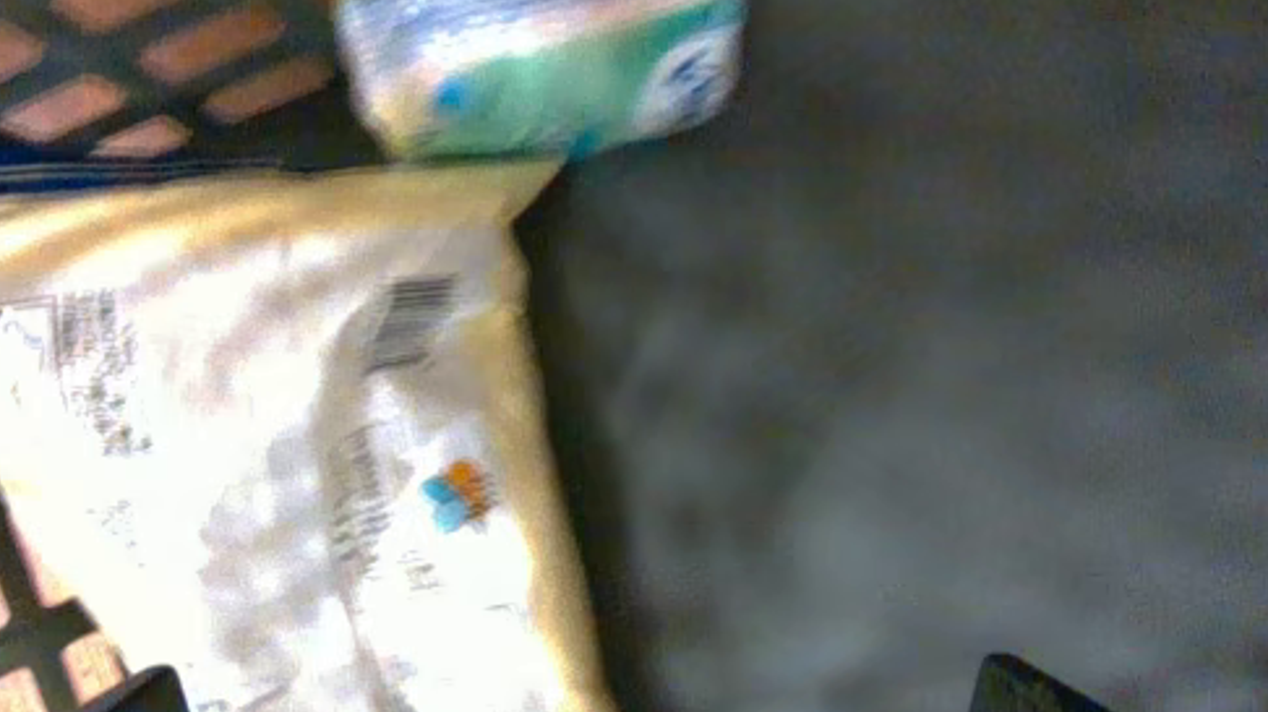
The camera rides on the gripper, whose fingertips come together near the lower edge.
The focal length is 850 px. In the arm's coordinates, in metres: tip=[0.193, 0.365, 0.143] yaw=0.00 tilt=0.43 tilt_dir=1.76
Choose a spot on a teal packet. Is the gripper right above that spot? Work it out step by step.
Teal packet: pixel (551, 45)
Spot straight below the gripper: (623, 530)
Error right in the image: about -0.014 m
Error up in the image: about 0.102 m
Image right, in the arm's axes = (cos(yaw), sin(yaw)) = (cos(0.00), sin(0.00)) = (1.000, 0.000)
Image up, in the arm's axes = (-sin(yaw), cos(yaw)) = (0.000, 1.000)
Move = error right * image right + error up * image up = -0.014 * (1.000, 0.000) + 0.102 * (0.000, 1.000) = (-0.014, 0.102) m
Target = tip + move = (0.193, 0.365) + (-0.014, 0.102) = (0.179, 0.467) m
Distance to move = sqrt((-0.014)^2 + 0.102^2) = 0.103 m
Lined up (within 0.02 m)? 0.103 >= 0.02, so no
